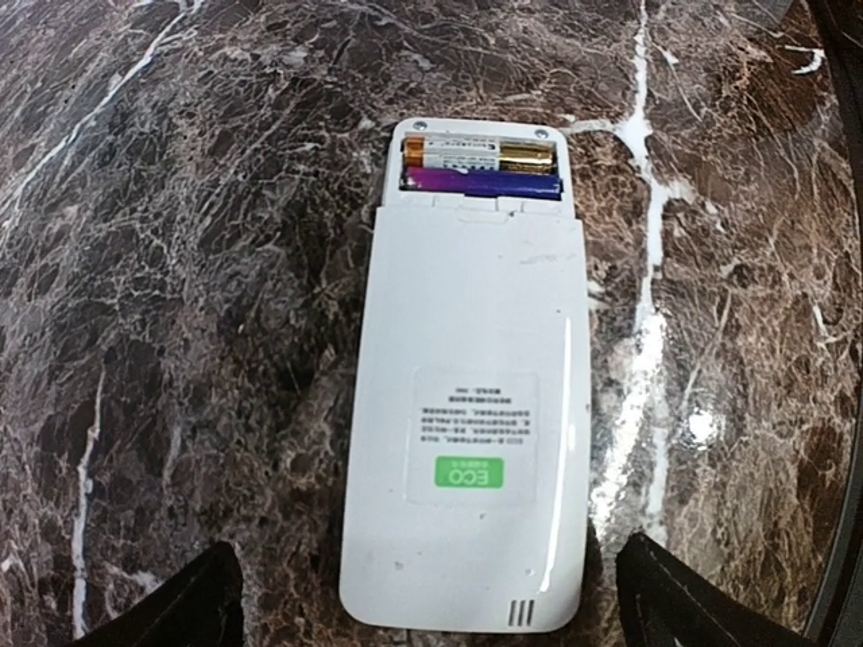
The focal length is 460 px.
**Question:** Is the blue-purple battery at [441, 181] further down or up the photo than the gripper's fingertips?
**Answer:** Up

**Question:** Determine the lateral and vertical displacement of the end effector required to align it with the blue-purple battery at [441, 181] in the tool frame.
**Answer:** Right 0.1 inches / up 2.9 inches

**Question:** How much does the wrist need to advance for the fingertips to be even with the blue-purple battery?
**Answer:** 2.5 inches

